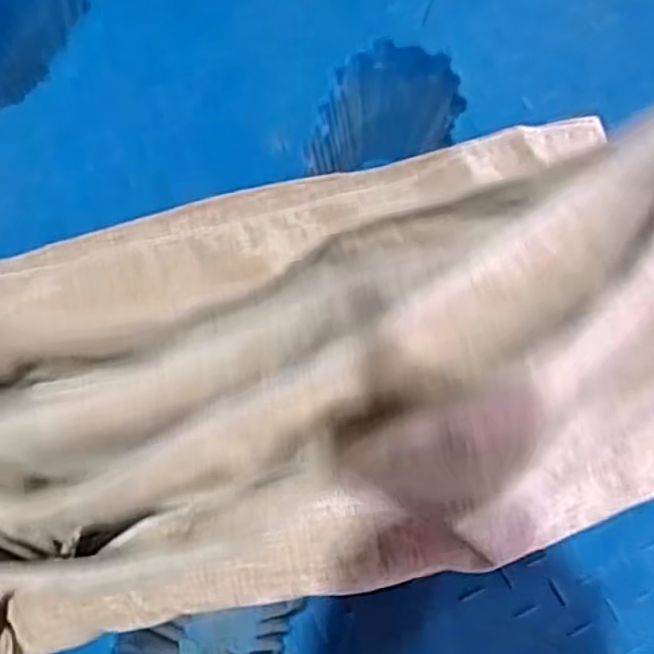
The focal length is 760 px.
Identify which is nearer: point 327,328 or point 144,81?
point 327,328

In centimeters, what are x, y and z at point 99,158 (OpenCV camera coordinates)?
(-22.3, -15.9, 76.6)

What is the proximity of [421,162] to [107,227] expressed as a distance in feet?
0.988

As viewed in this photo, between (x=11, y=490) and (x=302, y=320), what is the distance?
20.4 centimetres

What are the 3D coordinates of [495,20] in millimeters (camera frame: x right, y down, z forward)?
(177, -318, 880)

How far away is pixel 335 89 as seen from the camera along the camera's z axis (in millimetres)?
832

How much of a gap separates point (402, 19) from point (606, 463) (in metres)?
0.538

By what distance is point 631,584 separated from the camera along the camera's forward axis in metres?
0.592

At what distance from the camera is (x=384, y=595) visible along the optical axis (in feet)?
1.873

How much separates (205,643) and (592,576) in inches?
13.73

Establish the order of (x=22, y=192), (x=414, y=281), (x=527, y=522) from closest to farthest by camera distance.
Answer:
(x=414, y=281), (x=527, y=522), (x=22, y=192)

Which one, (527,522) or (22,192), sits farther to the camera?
(22,192)

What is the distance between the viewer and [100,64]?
0.816 metres

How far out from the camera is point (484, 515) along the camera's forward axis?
485 mm

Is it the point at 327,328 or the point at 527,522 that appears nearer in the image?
the point at 327,328

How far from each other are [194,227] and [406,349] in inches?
14.61

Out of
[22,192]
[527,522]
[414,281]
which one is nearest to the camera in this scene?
[414,281]

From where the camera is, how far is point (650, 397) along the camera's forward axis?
504 mm

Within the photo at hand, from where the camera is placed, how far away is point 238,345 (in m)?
0.419

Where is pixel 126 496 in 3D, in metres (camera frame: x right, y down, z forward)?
(-0.107, 0.092, 0.395)

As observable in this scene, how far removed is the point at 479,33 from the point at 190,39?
0.304m

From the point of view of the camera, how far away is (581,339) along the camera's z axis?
1.329 ft

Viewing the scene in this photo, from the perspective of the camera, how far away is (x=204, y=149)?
77.6cm
